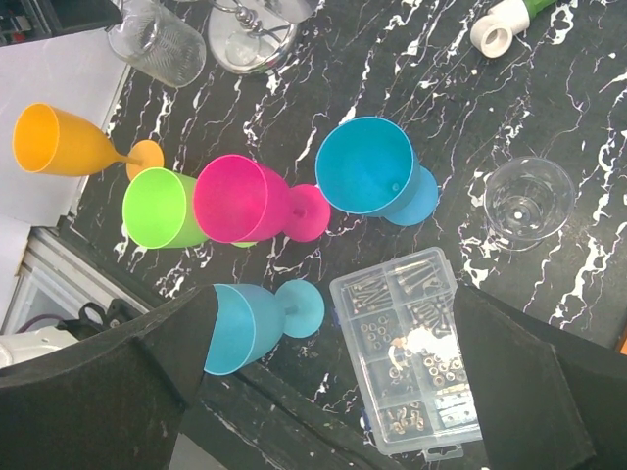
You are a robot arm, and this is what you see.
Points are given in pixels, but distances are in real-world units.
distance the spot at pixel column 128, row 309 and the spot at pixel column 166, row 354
Straight-line distance, the spot at pixel column 128, row 309 to the spot at pixel column 166, row 354: 62.0 cm.
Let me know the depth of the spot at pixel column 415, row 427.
Relative to the camera, the spot at pixel column 415, row 427 sits at a depth of 44.9 cm.
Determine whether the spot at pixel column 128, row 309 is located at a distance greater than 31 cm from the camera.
yes
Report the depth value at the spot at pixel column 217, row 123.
Measured from the camera, the spot at pixel column 217, row 123 is 61.7 cm away.
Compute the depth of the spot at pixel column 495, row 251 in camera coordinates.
From where the picture was taken, the spot at pixel column 495, row 251 is about 45.6 cm away.
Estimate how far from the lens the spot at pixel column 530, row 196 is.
From where the picture was taken, the spot at pixel column 530, row 196 is about 44.2 cm away.
